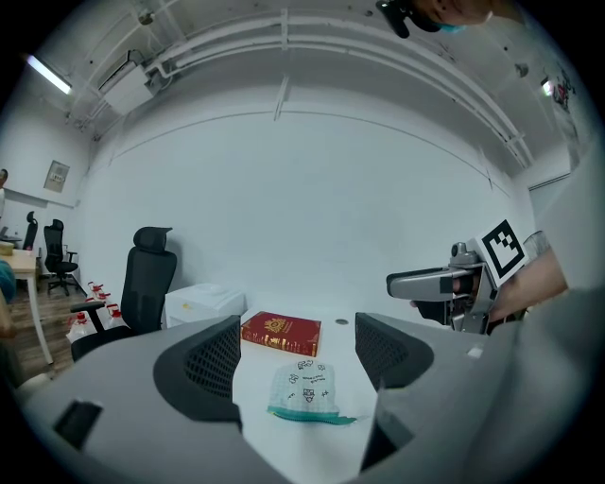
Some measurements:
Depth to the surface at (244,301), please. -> Somewhere near 78.3 centimeters.
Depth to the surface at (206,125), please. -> Somewhere near 93.4 centimeters.
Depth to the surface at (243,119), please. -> Somewhere near 92.3 centimeters.
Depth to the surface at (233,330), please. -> Somewhere near 7.4 centimeters.
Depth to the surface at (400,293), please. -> Somewhere near 15.2 centimeters.
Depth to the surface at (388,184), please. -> Somewhere near 84.4 centimeters.
